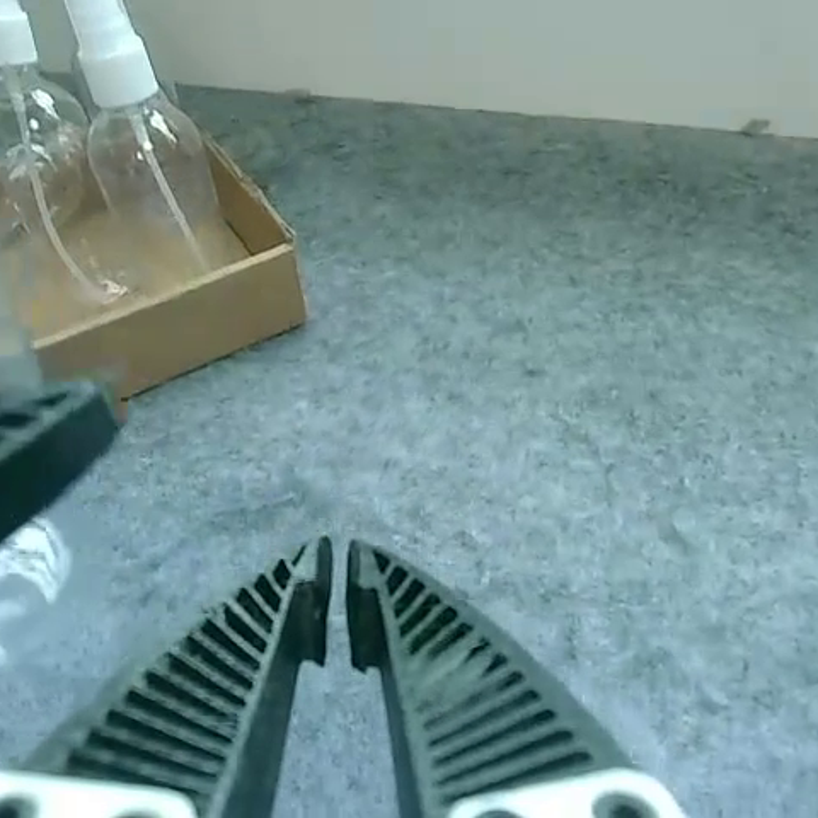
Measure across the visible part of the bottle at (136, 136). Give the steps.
Actual size ≈ 3.8 cm
Opposite edges: (90, 156), (185, 116)
Size in the image = sqrt((185 - 90)^2 + (156 - 116)^2) = 103 px
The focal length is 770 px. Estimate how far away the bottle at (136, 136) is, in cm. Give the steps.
Distance from the camera = focal length * actual size / size in the image = 770 * 3.8 / 103 = 28.4 cm
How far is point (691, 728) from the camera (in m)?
0.209
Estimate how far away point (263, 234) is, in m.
0.339
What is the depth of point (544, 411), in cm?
29.0
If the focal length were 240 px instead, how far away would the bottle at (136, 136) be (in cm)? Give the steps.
Distance from the camera = focal length * actual size / size in the image = 240 * 3.8 / 103 = 8.9 cm
